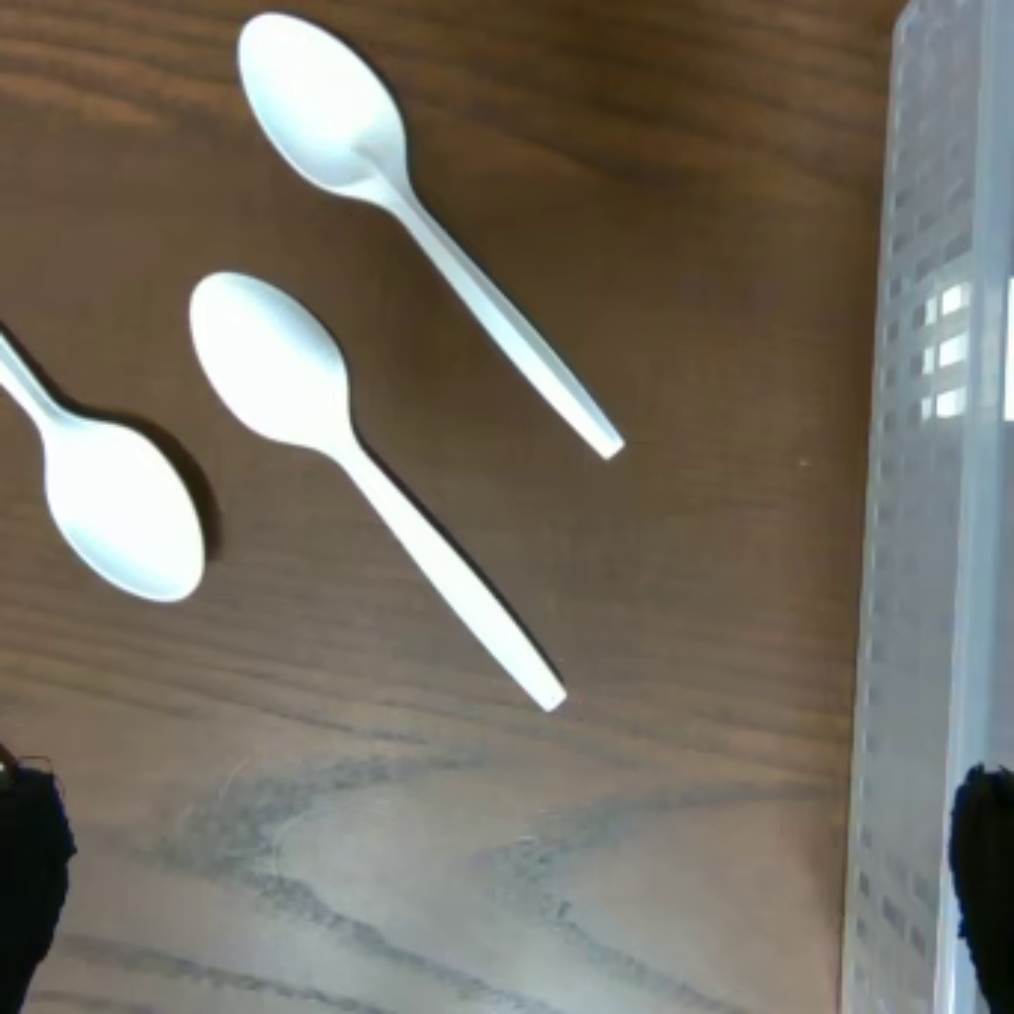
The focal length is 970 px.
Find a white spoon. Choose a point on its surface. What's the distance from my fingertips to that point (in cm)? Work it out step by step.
Where the fingertips would meet: pixel (490, 822), depth ≈ 9.5 cm
White spoon: pixel (265, 345), depth ≈ 29.4 cm
Forward = object depth - fingertip depth = 29.4 - 9.5 = 19.9 cm
Right of the fingertips ≈ -7.1 cm
Down from the fingertips ≈ -7.5 cm
Straight-line distance = sqrt(forward^2 + right^2 + down^2) = sqrt(19.9^2 + (-7.1)^2 + (-7.5)^2) = 22.4 cm
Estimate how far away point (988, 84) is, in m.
0.219
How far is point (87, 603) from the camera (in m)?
0.291
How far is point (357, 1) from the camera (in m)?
0.301
